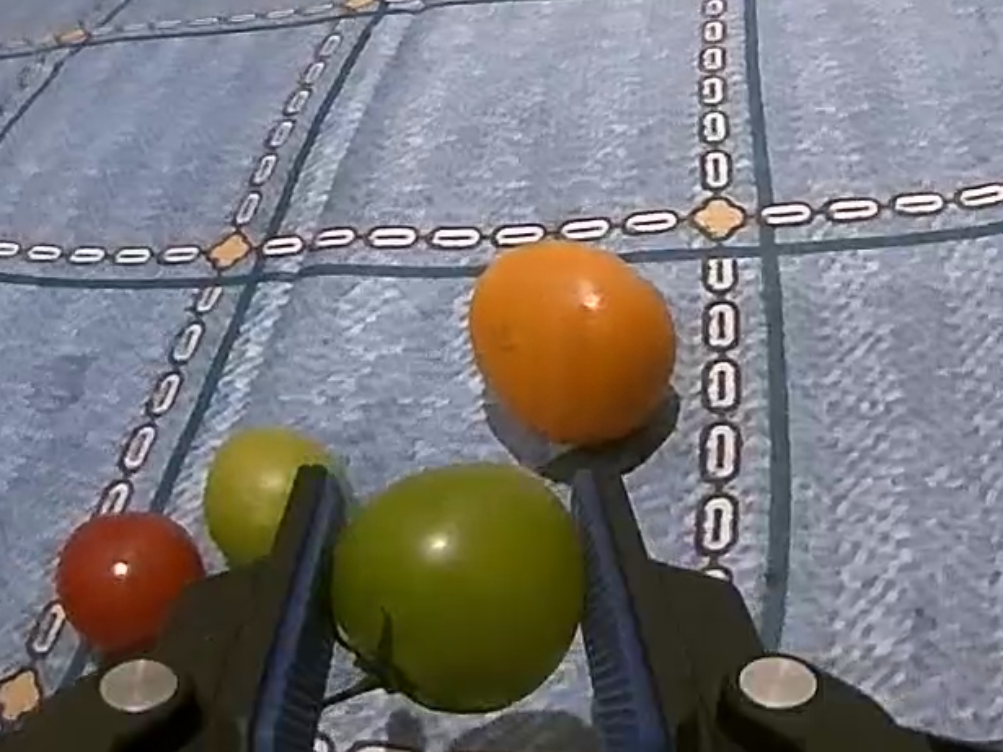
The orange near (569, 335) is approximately 38mm in width.
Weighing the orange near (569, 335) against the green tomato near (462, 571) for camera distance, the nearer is the green tomato.
